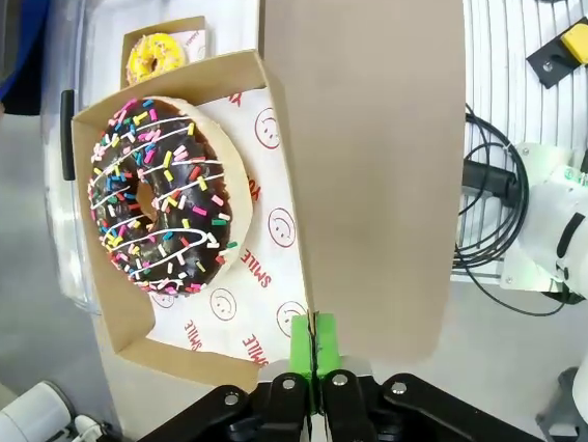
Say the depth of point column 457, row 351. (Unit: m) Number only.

1.320

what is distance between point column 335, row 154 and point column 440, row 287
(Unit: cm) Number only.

21.7

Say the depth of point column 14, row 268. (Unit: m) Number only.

2.147

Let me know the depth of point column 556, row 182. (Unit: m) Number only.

0.463

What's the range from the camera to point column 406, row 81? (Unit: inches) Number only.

16.2

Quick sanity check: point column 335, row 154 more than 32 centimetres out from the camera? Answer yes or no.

Yes.

